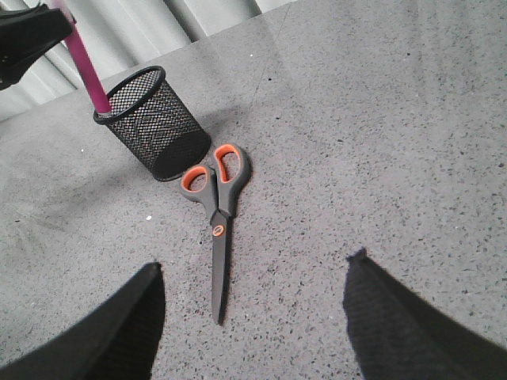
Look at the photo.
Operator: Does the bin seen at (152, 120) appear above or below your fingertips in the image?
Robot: above
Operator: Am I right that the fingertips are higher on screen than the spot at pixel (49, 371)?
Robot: yes
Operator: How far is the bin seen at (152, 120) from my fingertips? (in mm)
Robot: 316 millimetres
